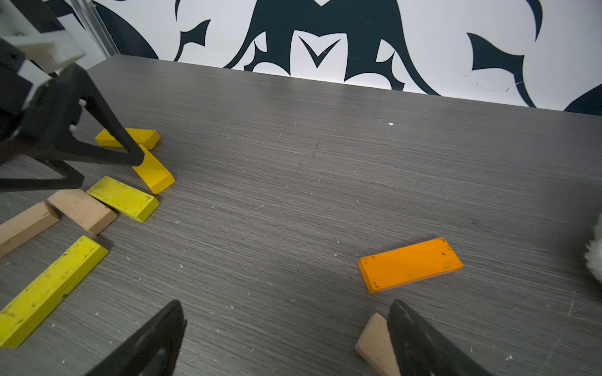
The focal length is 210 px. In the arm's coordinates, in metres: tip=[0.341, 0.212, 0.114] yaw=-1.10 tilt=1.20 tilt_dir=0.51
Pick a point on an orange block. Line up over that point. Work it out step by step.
Orange block: pixel (393, 268)
Where the gripper would land: (302, 345)
Offset right in the image ≈ 0.085 m
Offset up in the image ≈ 0.052 m
Image right, in the arm's axes = (cos(yaw), sin(yaw)) = (cos(-1.10), sin(-1.10)) = (0.454, -0.891)
Image up, in the arm's axes = (-sin(yaw), cos(yaw)) = (0.891, 0.454)
Move = offset right · image right + offset up · image up = 0.085 · (0.454, -0.891) + 0.052 · (0.891, 0.454) = (0.085, -0.052) m
Goal = tip + move = (0.341, 0.212) + (0.085, -0.052) = (0.426, 0.160) m
Length of the move = √(0.085² + (-0.052)²) = 0.100 m
Lined up before moving (within 0.02 m)? 0.100 ≥ 0.02, so no
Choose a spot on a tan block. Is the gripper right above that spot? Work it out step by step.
Tan block: pixel (78, 205)
Where the gripper would land: (302, 345)
Offset right in the image ≈ -0.268 m
Offset up in the image ≈ 0.126 m
Image right, in the arm's axes = (cos(yaw), sin(yaw)) = (cos(-1.10), sin(-1.10)) = (0.454, -0.891)
Image up, in the arm's axes = (-sin(yaw), cos(yaw)) = (0.891, 0.454)
Move = offset right · image right + offset up · image up = -0.268 · (0.454, -0.891) + 0.126 · (0.891, 0.454) = (-0.009, 0.296) m
Goal = tip + move = (0.341, 0.212) + (-0.009, 0.296) = (0.332, 0.508) m
Length of the move = √((-0.009)² + 0.296²) = 0.296 m
Lined up (within 0.02 m)? 0.296 ≥ 0.02, so no
